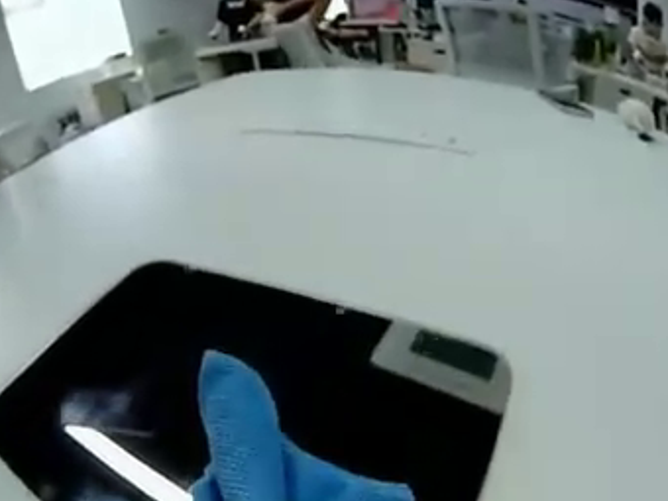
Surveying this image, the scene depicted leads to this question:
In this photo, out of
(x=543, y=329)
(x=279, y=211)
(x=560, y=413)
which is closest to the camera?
(x=560, y=413)

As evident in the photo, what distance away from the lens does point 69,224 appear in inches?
13.75

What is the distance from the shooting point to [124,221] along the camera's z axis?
33.6 cm

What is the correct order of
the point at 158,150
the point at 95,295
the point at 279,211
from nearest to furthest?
1. the point at 95,295
2. the point at 279,211
3. the point at 158,150

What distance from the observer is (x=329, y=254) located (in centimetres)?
26.2

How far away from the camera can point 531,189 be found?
0.355 meters

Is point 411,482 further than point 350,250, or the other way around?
point 350,250

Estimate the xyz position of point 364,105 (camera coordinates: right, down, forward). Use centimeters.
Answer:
(5.6, -23.3, 63.9)

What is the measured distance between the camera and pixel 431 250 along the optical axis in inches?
10.38

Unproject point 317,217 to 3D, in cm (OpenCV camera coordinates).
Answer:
(-1.2, -2.5, 30.7)

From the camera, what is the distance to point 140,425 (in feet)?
0.487

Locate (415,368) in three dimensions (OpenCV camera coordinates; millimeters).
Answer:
(36, 49, 172)

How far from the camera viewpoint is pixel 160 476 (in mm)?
128

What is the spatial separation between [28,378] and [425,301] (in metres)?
0.222

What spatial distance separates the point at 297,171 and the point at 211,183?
83 millimetres

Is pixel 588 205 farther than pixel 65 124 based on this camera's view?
No

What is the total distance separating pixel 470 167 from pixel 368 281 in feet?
0.721

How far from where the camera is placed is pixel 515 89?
0.853 meters

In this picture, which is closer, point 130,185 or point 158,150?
point 130,185

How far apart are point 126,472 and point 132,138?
62.7cm

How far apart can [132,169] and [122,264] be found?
241mm

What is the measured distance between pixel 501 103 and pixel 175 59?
3515 millimetres

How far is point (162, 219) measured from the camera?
0.329 metres
